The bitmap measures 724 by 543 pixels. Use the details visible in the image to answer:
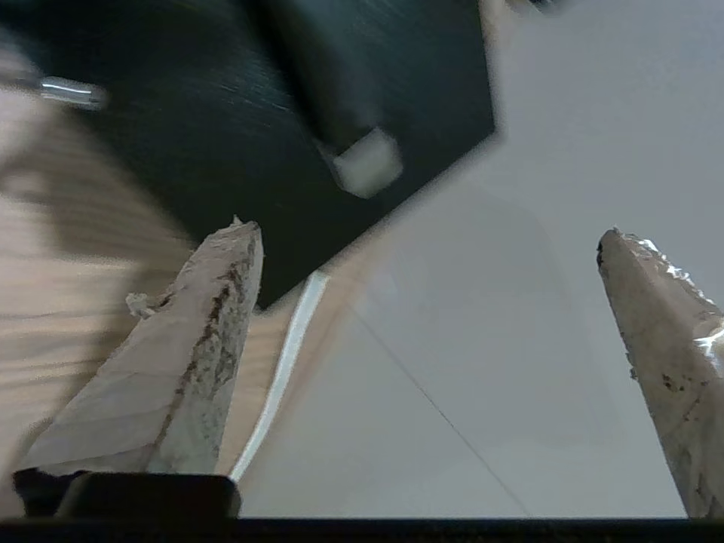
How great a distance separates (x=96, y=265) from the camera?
35.2 centimetres

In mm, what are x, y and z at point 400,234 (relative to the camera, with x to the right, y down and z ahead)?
(40, -38, 500)

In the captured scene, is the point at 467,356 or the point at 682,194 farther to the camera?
the point at 467,356

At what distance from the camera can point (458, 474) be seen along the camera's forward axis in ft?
1.41

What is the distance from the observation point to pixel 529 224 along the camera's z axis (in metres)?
0.40

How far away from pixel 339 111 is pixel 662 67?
0.27 metres

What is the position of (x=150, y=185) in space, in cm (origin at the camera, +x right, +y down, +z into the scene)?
(-8.0, -3.2, 18.5)

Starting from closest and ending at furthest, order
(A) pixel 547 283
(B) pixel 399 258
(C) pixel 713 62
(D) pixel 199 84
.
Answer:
(D) pixel 199 84 → (C) pixel 713 62 → (A) pixel 547 283 → (B) pixel 399 258

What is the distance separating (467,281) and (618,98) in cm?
19.2

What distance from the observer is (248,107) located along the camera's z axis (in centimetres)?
18.8

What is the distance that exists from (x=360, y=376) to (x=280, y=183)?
0.35 m

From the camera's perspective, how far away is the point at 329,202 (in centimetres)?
23.8

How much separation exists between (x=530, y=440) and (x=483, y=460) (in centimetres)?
5.1

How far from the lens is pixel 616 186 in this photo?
0.35 m

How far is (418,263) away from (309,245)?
249 millimetres

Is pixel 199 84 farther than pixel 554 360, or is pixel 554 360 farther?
pixel 554 360

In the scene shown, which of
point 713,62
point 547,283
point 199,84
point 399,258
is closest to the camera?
point 199,84

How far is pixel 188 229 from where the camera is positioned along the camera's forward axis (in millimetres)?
203

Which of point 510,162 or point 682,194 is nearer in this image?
point 682,194

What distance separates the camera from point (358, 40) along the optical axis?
0.19 metres

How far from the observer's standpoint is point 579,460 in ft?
1.18

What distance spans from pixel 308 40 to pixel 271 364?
0.41 metres

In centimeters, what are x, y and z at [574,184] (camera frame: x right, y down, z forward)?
(16.9, -7.0, 37.5)
